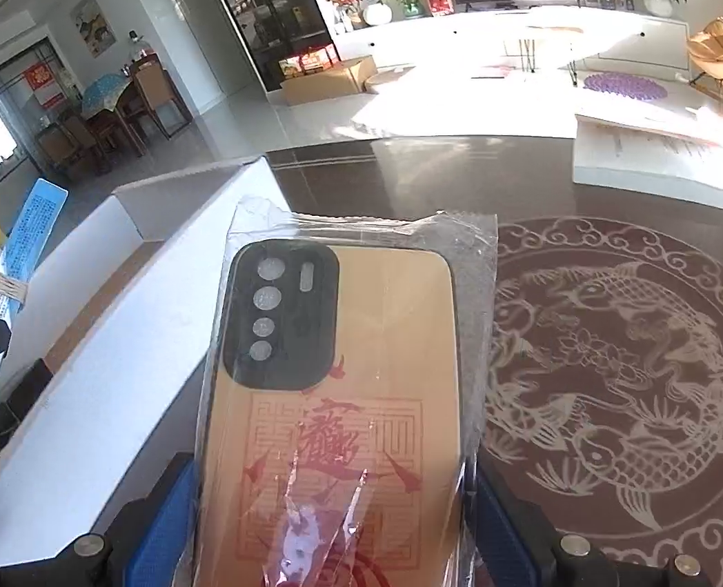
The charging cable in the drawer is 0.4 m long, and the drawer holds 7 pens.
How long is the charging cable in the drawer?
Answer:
0.4 m
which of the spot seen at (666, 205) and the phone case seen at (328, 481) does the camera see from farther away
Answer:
the spot seen at (666, 205)
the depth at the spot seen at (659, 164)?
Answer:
14.2 in
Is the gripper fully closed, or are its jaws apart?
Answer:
jaws apart, partly open
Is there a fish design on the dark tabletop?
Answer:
yes
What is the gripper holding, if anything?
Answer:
a phone case in clear plastic
